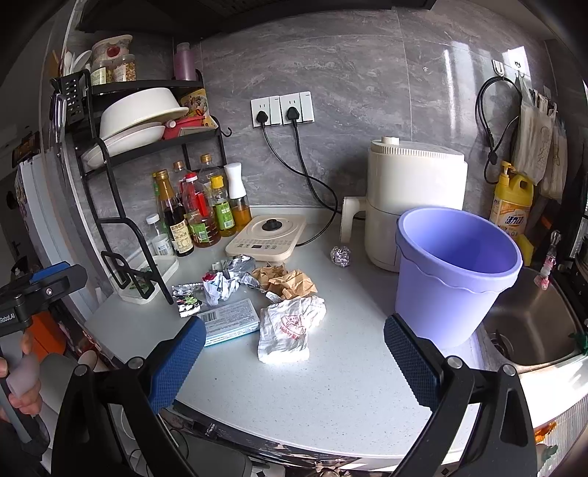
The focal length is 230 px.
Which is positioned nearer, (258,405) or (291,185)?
(258,405)

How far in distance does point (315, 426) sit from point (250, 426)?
8.1 centimetres

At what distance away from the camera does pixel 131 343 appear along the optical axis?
33.0 centimetres

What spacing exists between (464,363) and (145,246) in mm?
450

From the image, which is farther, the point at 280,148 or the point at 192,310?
the point at 280,148

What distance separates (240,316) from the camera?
0.360 m

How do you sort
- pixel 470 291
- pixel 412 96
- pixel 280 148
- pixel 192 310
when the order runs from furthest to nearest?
1. pixel 280 148
2. pixel 412 96
3. pixel 192 310
4. pixel 470 291

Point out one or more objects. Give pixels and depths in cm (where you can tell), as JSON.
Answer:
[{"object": "lilac plastic bucket", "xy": [456, 275], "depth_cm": 18.5}, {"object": "cream air fryer", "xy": [408, 195], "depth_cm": 34.3}, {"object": "steel sink", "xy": [533, 323]}]

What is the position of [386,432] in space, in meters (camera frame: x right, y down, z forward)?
(0.112, 0.218, 0.189)

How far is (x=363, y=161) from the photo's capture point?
0.549 meters

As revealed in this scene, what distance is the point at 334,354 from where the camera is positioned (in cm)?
30.5

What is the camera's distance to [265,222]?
0.640 m

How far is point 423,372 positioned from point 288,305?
28.6cm

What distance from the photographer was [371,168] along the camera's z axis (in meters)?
0.387

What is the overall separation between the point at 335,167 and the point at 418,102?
0.300 m

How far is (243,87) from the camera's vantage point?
1.681ft

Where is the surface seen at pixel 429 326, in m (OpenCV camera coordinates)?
(0.184, 0.102, 0.254)

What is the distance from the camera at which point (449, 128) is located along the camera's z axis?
419 mm
